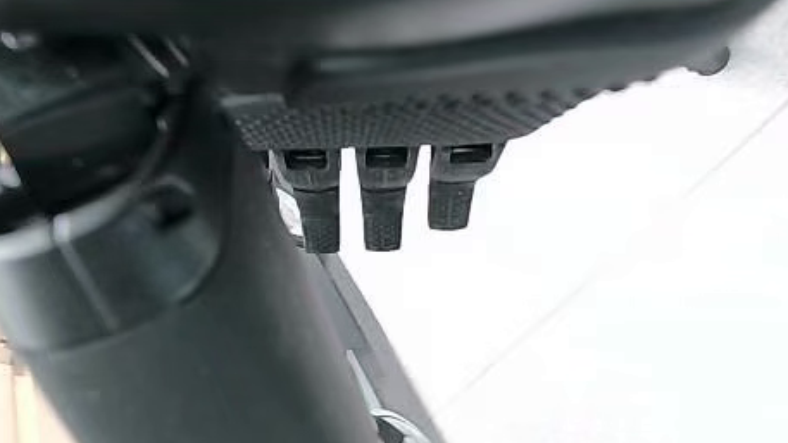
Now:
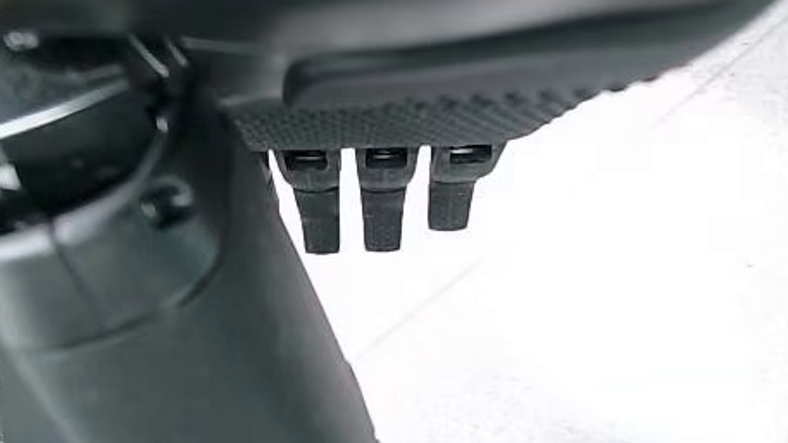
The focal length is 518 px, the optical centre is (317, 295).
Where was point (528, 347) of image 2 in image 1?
[648, 366]
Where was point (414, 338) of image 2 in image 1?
[524, 366]
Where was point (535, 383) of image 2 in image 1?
[661, 402]
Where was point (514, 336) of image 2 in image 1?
[632, 356]
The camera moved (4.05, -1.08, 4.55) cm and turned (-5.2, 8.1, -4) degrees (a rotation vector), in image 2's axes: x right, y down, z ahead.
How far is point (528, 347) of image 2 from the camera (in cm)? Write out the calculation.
In image 1: (648, 366)
Lens distortion: small
With the camera's turn undone = (648, 366) rotated by (5.2, -8.1, 4) degrees = (547, 334)
Parallax in x = 547 - 528 = 19 px
Pixels from centre = 547 - 317 = 230 px
Depth = (focal length * move right - pixels from centre * move ahead) / parallax = (518 * 4.05 - 230 * 4.55) / 19 = (2097.9 - 1046.5) / 19 = 1051.4 / 19 = 55.3 cm
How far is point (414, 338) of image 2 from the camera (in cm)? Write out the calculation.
In image 1: (524, 366)
Lens distortion: small
With the camera's turn undone = (524, 366) rotated by (5.2, -8.1, 4) degrees = (438, 327)
Parallax in x = 438 - 414 = 24 px
Pixels from centre = 438 - 317 = 121 px
Depth = (focal length * move right - pixels from centre * move ahead) / parallax = (518 * 4.05 - 121 * 4.55) / 24 = (2097.9 - 550.55) / 24 = 1547.35 / 24 = 64.5 cm
